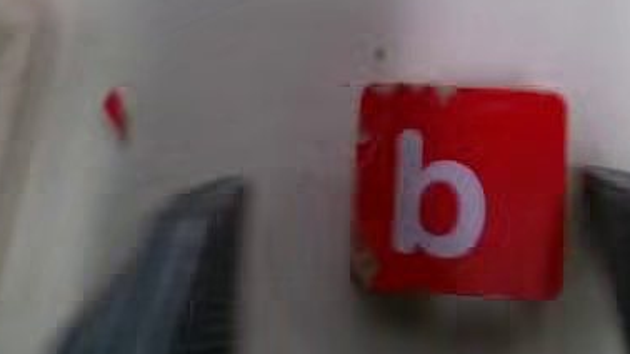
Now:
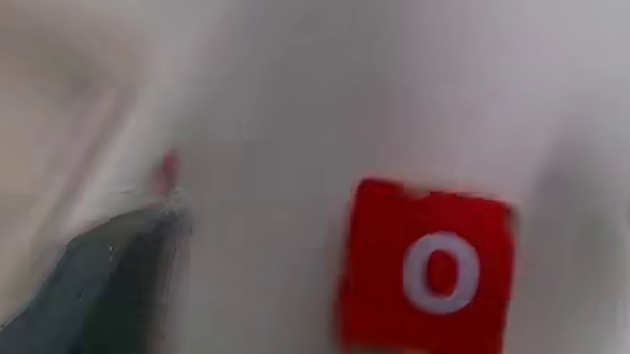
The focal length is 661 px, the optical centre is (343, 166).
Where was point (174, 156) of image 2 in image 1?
[116, 98]
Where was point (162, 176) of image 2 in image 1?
[111, 124]
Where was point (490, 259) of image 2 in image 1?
moved
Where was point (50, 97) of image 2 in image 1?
out of view
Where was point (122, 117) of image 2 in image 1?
[42, 75]
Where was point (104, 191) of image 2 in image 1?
[46, 166]
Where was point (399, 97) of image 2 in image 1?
out of view
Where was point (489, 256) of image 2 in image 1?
moved
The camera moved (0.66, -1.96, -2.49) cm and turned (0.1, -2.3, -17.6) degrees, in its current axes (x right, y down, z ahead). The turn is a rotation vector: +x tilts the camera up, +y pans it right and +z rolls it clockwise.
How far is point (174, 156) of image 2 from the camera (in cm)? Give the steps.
In image 1: (116, 98)
Lens distortion: small
With the camera's turn undone = (116, 98) rotated by (-0.1, 2.3, 17.6) degrees = (175, 39)
Disparity in y = 39 - 156 = -117 px
Pixels from centre = 39 - 166 = -127 px
Depth = (focal length * move down - pixels from centre * move ahead) / disparity = (661 * (-1.96) - (-127) * (-2.49)) / (-117) = (-1295.56 - 316.23) / (-117) = -1611.79 / (-117) = 13.8 cm
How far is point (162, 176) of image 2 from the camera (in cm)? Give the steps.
In image 1: (111, 124)
Lens distortion: small
With the camera's turn undone = (111, 124) rotated by (-0.1, 2.3, 17.6) degrees = (163, 62)
Disparity in y = 62 - 176 = -114 px
Pixels from centre = 62 - 166 = -104 px
Depth = (focal length * move down - pixels from centre * move ahead) / disparity = (661 * (-1.96) - (-104) * (-2.49)) / (-114) = (-1295.56 - 258.96) / (-114) = -1554.52 / (-114) = 13.6 cm
